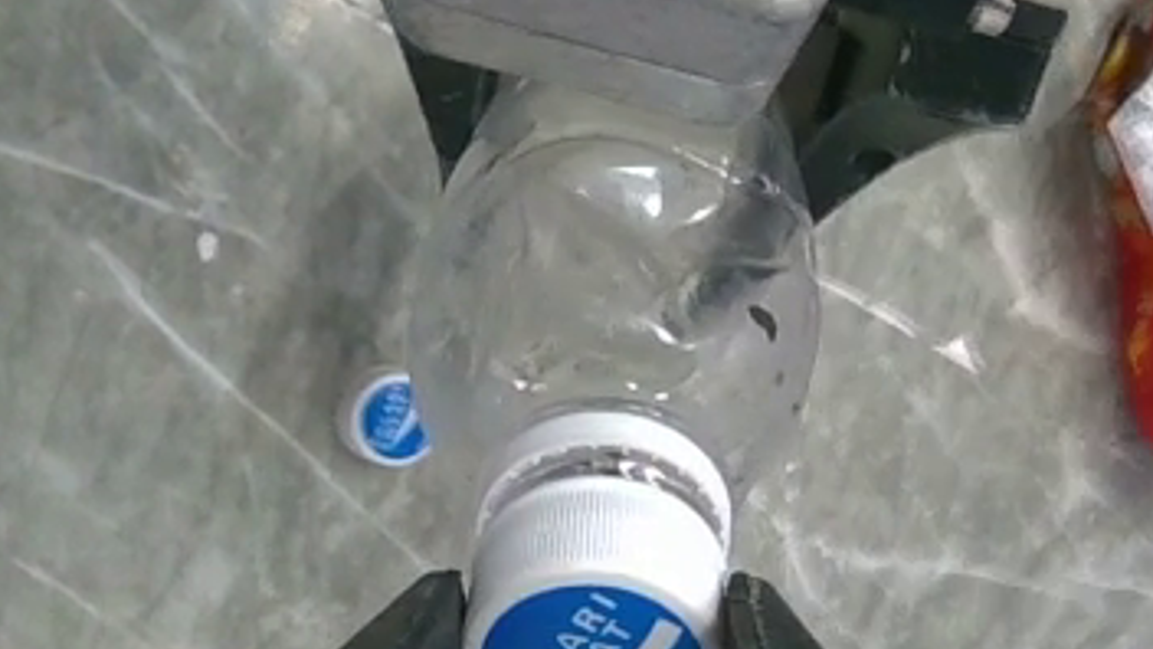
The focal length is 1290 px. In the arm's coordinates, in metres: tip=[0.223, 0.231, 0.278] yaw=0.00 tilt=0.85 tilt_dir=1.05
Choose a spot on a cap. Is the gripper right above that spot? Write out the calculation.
Cap: at (594, 601)
Where the gripper would land: (590, 608)
Gap right in the picture ≈ -0.006 m
Gap up in the picture ≈ 0.005 m
Picture right, in the arm's axes = (cos(yaw), sin(yaw)) = (cos(0.00), sin(0.00)) = (1.000, 0.000)
Picture up, in the arm's axes = (-sin(yaw), cos(yaw)) = (0.000, 1.000)
Move = gap right × picture right + gap up × picture up = -0.006 × (1.000, 0.000) + 0.005 × (0.000, 1.000) = (-0.006, 0.005) m
Target = tip + move = (0.223, 0.231) + (-0.006, 0.005) = (0.217, 0.236) m
Length of the move = √((-0.006)² + 0.005²) = 0.008 m
Lined up (within 0.02 m)? 0.008 < 0.02, so yes
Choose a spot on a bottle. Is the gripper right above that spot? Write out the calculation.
Bottle: at (617, 260)
Where the gripper would land: (590, 608)
Gap right in the picture ≈ 0.014 m
Gap up in the picture ≈ 0.040 m
Picture right, in the arm's axes = (cos(yaw), sin(yaw)) = (cos(0.00), sin(0.00)) = (1.000, 0.000)
Picture up, in the arm's axes = (-sin(yaw), cos(yaw)) = (0.000, 1.000)
Move = gap right × picture right + gap up × picture up = 0.014 × (1.000, 0.000) + 0.040 × (0.000, 1.000) = (0.014, 0.040) m
Target = tip + move = (0.223, 0.231) + (0.014, 0.040) = (0.237, 0.271) m
Length of the move = √(0.014² + 0.040²) = 0.042 m
Lined up (within 0.02 m)? 0.042 ≥ 0.02, so no
